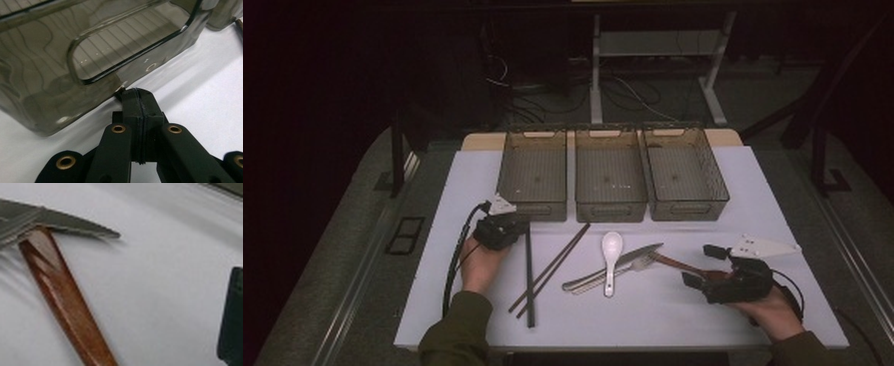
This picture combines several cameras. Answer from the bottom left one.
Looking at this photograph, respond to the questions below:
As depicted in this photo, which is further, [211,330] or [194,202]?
[194,202]

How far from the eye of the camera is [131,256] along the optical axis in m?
0.190

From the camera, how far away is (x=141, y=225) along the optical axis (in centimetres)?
20.2

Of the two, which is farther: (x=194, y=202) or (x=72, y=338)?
(x=194, y=202)

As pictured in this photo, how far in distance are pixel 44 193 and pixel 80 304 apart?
0.075 metres

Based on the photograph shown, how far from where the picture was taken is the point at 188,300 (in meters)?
0.177

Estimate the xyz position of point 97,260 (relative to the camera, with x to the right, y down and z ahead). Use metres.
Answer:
(-0.011, -0.006, 0.187)

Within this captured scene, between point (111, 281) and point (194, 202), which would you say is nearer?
point (111, 281)

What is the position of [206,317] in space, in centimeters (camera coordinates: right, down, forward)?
(3.1, 1.6, 17.2)

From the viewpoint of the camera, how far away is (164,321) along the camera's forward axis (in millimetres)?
170

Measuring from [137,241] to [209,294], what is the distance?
0.039 metres

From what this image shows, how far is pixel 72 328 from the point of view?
0.160m

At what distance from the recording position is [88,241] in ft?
0.636

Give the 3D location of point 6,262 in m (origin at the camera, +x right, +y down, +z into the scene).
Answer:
(-0.052, -0.005, 0.182)

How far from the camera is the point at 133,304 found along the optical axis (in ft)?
0.572

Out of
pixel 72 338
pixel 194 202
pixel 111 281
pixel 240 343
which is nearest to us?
pixel 240 343

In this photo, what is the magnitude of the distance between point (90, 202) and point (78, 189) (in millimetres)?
12

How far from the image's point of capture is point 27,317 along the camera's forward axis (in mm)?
165

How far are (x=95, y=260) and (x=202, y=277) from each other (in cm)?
4.4

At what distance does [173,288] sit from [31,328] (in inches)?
2.38

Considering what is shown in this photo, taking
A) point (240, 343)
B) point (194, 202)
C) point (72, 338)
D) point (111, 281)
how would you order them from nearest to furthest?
point (240, 343) → point (72, 338) → point (111, 281) → point (194, 202)

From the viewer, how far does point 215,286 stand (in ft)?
0.598

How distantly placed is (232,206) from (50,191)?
8.8 centimetres
